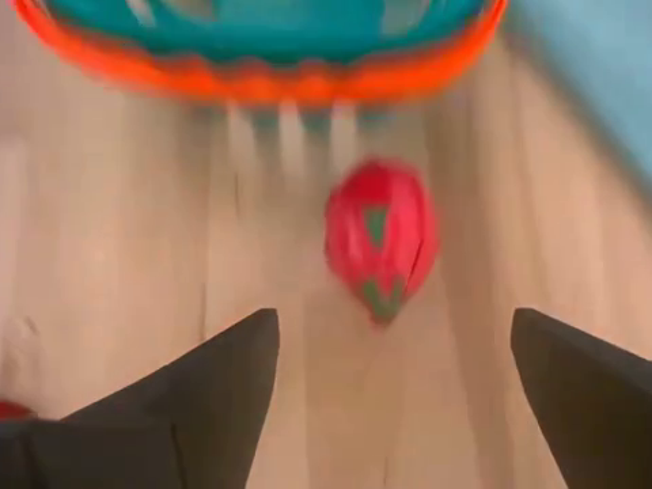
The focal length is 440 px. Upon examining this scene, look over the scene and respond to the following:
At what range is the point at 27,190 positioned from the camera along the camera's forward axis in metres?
0.228

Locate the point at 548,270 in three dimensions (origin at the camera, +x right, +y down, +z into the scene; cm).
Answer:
(10.8, 1.3, 20.6)

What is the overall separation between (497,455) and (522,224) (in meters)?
0.109

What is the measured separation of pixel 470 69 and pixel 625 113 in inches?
3.30

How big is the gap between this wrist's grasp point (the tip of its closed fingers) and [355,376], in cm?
10.2

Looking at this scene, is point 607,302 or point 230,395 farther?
point 607,302

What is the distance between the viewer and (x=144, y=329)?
21.1 cm

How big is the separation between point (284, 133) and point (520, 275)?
137mm

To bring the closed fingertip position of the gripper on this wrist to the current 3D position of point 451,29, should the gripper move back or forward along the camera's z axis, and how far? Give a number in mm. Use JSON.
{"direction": "forward", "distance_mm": 34}

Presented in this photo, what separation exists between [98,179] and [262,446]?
5.94 inches

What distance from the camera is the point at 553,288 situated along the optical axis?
0.205m

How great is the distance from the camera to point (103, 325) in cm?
21.3

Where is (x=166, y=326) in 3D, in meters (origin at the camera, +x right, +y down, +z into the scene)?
(-0.074, 0.038, 0.211)

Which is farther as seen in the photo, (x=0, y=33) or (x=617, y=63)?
(x=0, y=33)

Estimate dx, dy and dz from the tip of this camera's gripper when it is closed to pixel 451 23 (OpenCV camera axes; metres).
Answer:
(0.022, -0.091, 0.033)

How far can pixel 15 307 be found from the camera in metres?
0.217

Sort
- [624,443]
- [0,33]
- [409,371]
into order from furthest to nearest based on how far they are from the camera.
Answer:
[0,33]
[409,371]
[624,443]

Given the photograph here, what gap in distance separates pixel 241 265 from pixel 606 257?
18.0cm

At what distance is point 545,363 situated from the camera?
0.286ft

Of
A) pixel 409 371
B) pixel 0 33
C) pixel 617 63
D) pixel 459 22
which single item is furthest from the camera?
pixel 0 33

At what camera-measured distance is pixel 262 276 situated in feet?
0.698

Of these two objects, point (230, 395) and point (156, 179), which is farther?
point (156, 179)

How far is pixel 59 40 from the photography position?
0.485 feet

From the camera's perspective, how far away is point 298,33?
140 millimetres

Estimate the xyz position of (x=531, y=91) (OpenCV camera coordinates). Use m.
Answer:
(0.110, -0.081, 0.226)

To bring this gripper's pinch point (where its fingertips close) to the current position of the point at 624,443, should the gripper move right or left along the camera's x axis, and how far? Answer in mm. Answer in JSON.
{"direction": "right", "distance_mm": 28}
